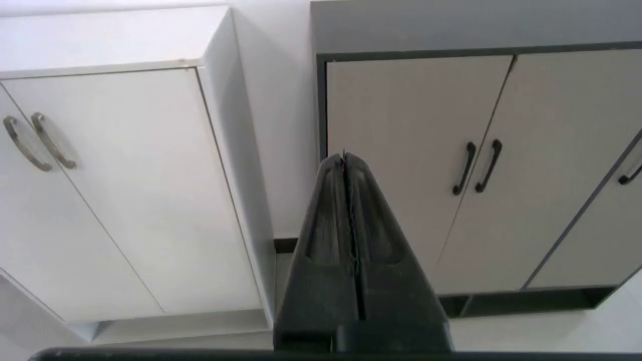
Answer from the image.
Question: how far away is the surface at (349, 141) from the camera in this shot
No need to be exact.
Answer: 0.61 metres

